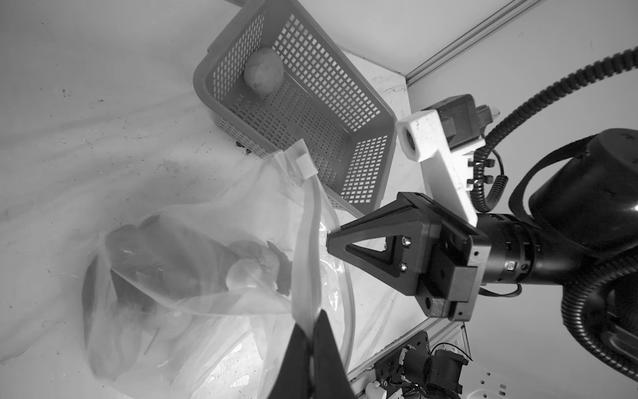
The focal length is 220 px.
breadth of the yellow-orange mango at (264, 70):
7.6 cm.
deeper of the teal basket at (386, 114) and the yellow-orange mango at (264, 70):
The teal basket.
